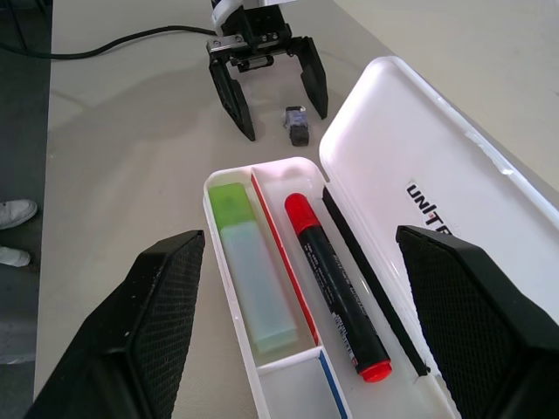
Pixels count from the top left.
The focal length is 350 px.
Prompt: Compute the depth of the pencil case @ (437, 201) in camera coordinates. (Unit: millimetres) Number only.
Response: 181

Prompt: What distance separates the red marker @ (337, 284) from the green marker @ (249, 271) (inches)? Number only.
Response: 2.0

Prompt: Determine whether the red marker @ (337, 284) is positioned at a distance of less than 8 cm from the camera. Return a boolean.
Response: false

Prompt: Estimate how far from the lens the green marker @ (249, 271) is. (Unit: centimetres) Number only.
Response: 20.4

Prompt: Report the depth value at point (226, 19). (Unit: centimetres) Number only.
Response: 29.3

